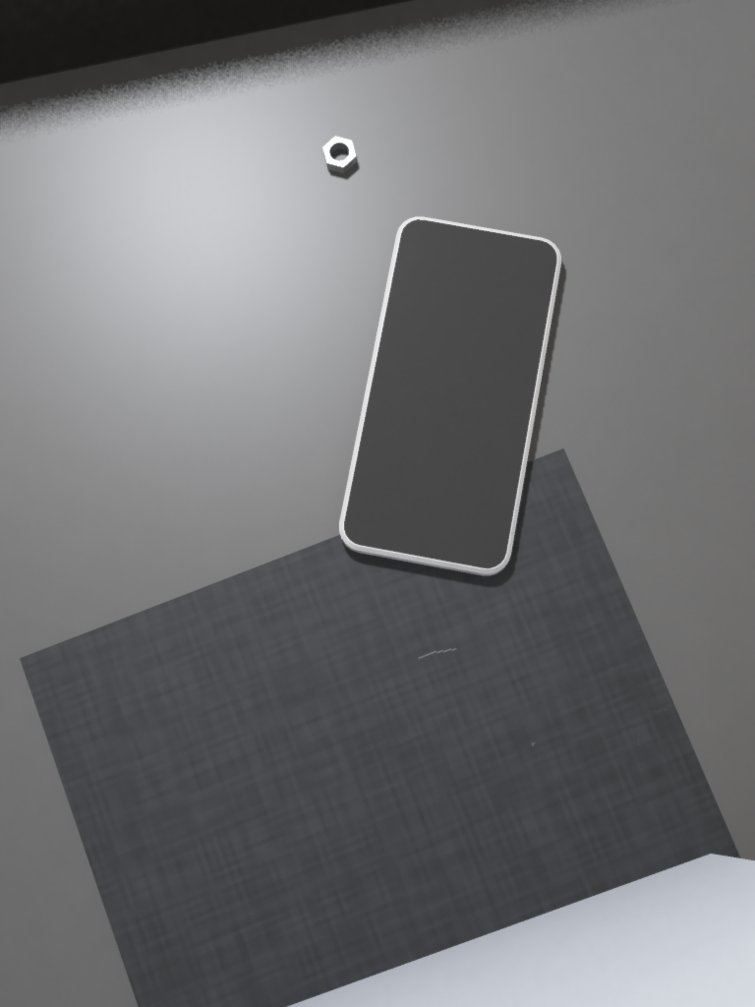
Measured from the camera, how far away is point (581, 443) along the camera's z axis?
598 millimetres

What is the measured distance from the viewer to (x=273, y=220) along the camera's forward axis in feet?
2.031

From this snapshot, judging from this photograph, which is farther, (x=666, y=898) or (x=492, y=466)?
(x=492, y=466)

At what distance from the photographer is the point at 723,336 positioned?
0.608 meters

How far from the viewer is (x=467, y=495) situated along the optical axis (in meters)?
0.585

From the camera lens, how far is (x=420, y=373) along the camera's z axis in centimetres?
59.5

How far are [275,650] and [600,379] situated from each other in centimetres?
17.8

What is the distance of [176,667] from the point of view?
57.9 cm

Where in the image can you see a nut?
(335, 146)

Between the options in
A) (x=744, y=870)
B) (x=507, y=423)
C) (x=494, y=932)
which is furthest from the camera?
(x=507, y=423)

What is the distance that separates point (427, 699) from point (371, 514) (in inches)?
3.08

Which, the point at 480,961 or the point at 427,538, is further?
the point at 427,538

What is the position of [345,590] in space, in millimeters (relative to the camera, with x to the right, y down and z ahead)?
(-13, 36, 585)

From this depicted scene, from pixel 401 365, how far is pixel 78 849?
23.5cm

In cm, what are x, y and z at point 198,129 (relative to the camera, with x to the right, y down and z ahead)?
(-7.9, -16.5, 62.8)

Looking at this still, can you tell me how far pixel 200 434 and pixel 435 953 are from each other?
231 millimetres

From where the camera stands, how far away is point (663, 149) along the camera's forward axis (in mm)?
625

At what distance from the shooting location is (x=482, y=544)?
0.580 m
